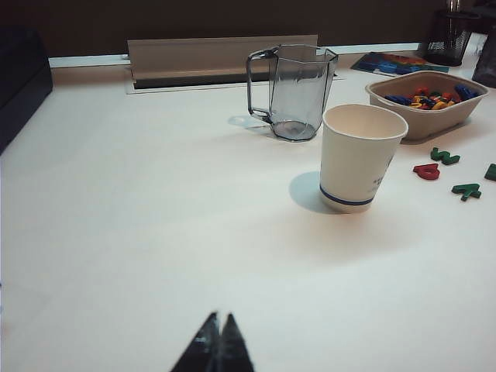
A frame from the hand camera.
Query: To slide the paper cup toward the centre of the photo, which side of it should I push, left or right?
Result: Right
Query: To look directly at the pen holder seen at <445, 46>, should a person sharing the camera's viewpoint turn right or left?
Result: Right
